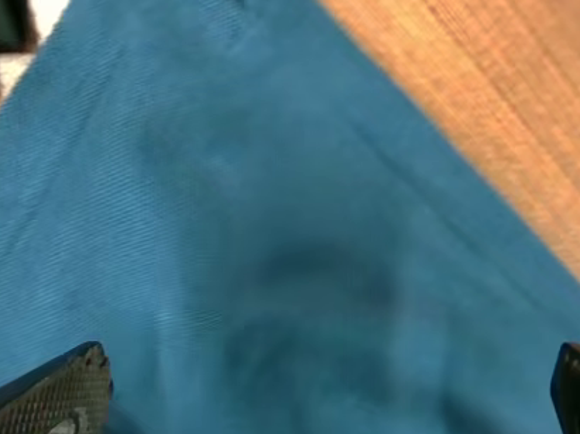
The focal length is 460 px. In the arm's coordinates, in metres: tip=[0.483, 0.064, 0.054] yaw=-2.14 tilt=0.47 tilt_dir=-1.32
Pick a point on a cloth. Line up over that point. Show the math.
Cloth: pixel (213, 210)
Going straight down, the gripper lands at: (270, 282)
Offset right in the picture ≈ -0.018 m
Offset up in the picture ≈ 0.025 m
Picture right, in the arm's axes = (cos(yaw), sin(yaw)) = (cos(-2.14), sin(-2.14)) = (-0.539, -0.842)
Picture up, in the arm's axes = (-sin(yaw), cos(yaw)) = (0.842, -0.539)
Move = offset right × picture right + offset up × picture up = -0.018 × (-0.539, -0.842) + 0.025 × (0.842, -0.539) = (0.031, 0.002) m
New position = tip + move = (0.483, 0.064) + (0.031, 0.002) = (0.514, 0.066) m
Distance to move = √(0.031² + 0.002²) = 0.031 m
Lined up before moving (within 0.02 m)? 0.031 ≥ 0.02, so no
